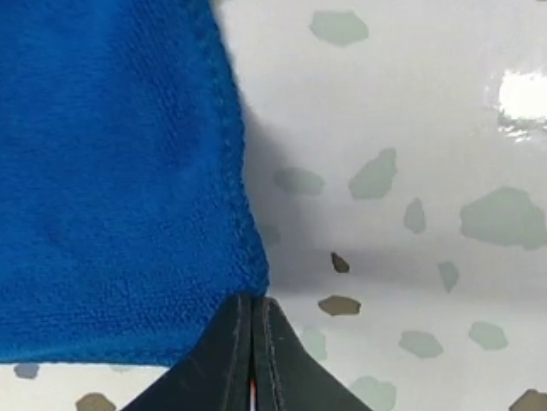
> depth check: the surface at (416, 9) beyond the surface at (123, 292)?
No
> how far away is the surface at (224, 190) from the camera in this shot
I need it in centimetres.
Maybe 14.9 centimetres.
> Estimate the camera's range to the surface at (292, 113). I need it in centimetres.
14.8 centimetres.
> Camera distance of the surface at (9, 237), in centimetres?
16.4 centimetres from the camera.
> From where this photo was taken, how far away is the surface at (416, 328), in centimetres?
Roughly 16.7 centimetres from the viewpoint.
